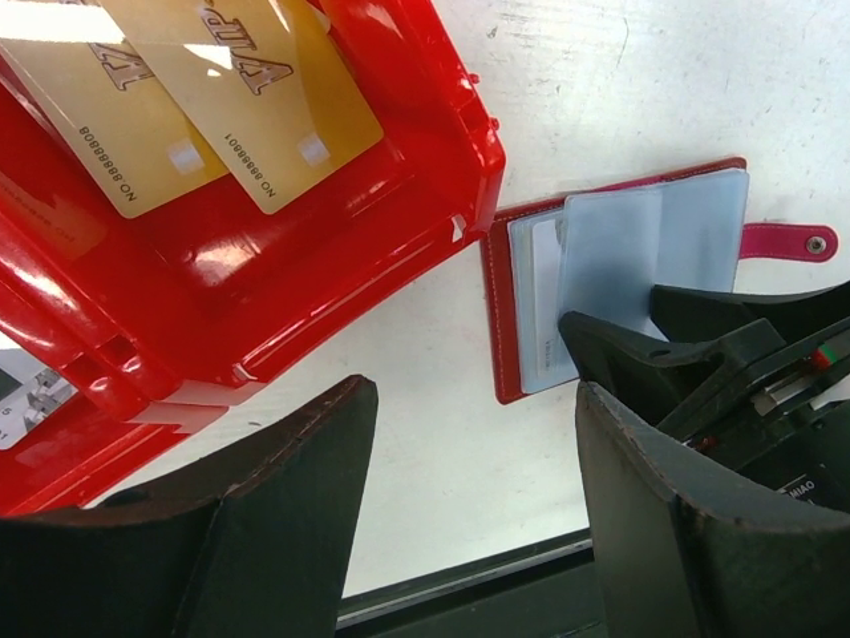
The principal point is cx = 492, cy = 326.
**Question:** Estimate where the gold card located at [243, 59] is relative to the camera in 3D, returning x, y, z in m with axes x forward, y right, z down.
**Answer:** 0.187, -0.082, -0.088

